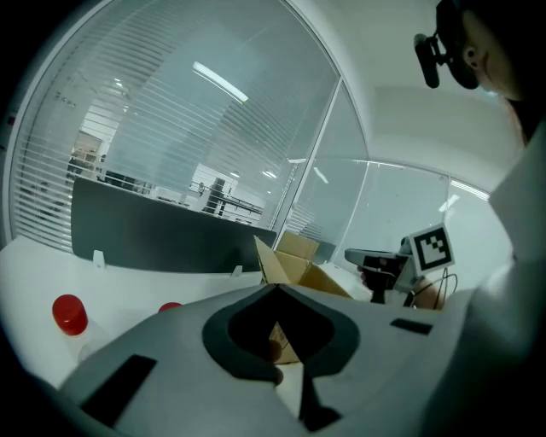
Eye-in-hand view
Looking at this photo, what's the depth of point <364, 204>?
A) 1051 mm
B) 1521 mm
B
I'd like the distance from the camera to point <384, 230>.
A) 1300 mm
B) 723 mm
A
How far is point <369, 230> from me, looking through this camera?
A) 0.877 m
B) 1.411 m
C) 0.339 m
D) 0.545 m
B
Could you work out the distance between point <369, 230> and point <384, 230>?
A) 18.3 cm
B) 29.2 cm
A
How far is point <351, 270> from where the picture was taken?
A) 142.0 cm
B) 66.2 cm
A
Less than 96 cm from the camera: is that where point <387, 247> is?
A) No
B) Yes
A
